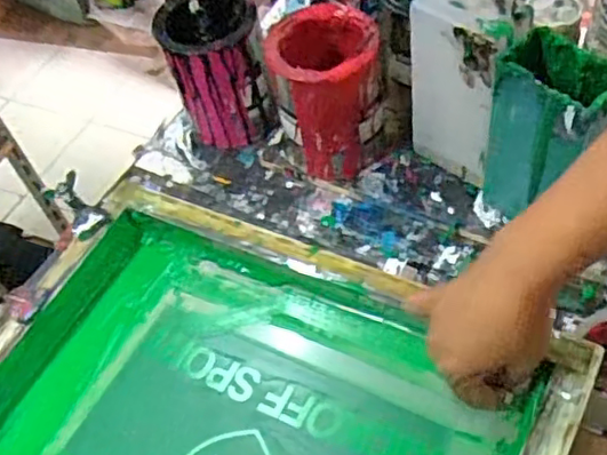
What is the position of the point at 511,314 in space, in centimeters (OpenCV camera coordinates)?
(13.1, 5.5, 42.3)

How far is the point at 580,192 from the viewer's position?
398 mm

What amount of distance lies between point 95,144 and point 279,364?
176.8 cm

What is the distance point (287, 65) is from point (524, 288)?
331mm

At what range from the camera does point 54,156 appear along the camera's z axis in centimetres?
222.2

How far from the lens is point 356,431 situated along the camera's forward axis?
573 millimetres

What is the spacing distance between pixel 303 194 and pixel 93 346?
0.879ft

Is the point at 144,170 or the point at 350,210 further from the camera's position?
the point at 144,170

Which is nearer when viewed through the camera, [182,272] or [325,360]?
[325,360]

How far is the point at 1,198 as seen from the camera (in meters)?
2.033

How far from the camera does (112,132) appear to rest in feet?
7.368

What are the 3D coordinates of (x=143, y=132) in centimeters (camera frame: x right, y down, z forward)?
(-49.8, -29.8, 223.9)

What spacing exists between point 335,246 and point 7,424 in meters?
0.364

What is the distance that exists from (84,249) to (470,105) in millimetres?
402

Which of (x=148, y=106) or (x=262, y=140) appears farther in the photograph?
(x=148, y=106)

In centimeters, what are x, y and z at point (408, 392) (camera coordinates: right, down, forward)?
(8.9, 13.9, 57.3)

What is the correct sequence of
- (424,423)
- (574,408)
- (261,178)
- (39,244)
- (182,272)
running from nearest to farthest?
(574,408), (424,423), (182,272), (261,178), (39,244)

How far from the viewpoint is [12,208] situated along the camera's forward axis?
6.651 ft

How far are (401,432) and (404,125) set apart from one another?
0.373 metres

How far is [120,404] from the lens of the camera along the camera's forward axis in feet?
2.077

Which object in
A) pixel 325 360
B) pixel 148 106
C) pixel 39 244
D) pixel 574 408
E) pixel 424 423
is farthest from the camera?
pixel 148 106

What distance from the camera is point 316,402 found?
59.4 centimetres

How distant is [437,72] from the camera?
0.633m
